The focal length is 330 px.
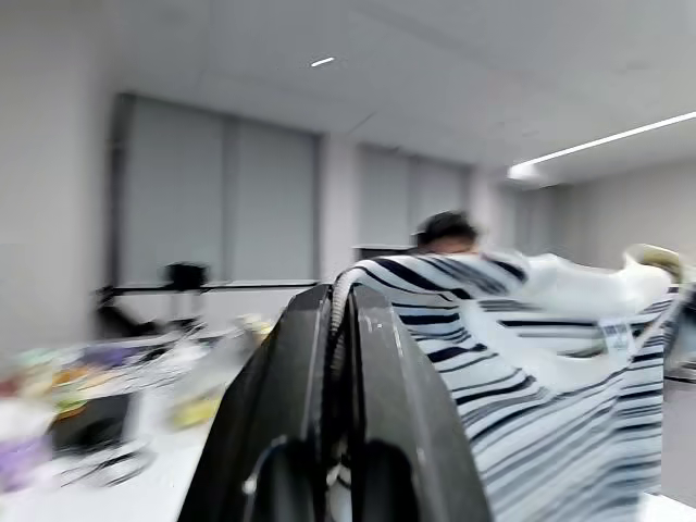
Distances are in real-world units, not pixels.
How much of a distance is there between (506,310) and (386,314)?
8.1 cm

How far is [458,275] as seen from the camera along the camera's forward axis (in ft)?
0.383

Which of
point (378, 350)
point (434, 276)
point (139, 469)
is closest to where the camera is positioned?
point (378, 350)

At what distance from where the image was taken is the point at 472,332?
0.422ft

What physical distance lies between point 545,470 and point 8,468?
82.3cm

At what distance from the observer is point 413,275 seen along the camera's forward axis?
110 millimetres

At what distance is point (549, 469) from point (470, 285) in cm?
10.5

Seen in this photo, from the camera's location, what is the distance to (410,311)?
115mm

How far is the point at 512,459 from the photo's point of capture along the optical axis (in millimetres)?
143

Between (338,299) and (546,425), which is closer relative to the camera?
(338,299)

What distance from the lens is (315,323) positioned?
0.067 meters

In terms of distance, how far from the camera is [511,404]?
0.462 ft

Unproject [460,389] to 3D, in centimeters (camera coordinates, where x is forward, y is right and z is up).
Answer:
(13.1, 4.4, -4.4)

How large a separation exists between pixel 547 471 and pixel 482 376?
65 millimetres

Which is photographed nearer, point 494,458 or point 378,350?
point 378,350

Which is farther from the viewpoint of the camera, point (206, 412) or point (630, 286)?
point (206, 412)

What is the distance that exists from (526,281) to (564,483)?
0.108 metres

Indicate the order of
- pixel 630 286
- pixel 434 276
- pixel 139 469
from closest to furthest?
pixel 434 276 < pixel 630 286 < pixel 139 469

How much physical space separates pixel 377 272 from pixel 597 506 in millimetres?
182

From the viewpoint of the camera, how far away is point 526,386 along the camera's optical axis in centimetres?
14.3

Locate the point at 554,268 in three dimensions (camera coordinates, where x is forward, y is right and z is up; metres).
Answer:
(0.137, 0.085, 0.004)

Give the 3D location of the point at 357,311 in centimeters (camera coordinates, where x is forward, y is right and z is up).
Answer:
(7.2, 0.2, -0.7)

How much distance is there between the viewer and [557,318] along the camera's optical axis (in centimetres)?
14.1
